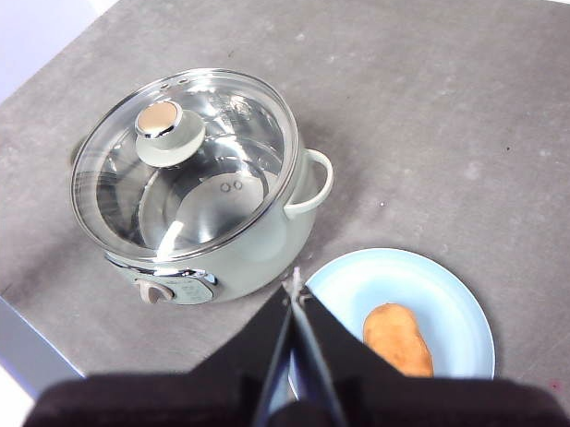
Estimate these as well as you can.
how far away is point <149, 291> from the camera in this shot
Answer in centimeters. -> Depth: 41.3 cm.
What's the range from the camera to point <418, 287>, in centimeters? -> Point <418, 287> sits about 44.3 cm away.
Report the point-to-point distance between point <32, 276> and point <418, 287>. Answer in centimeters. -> That's roughly 49.3 cm.
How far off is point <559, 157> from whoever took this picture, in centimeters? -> About 49.0 cm.
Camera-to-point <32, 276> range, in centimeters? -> It's about 56.4 cm away.
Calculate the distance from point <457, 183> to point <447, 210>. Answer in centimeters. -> I get 4.0 cm.
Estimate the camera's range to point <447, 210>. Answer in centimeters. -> 48.8 cm.
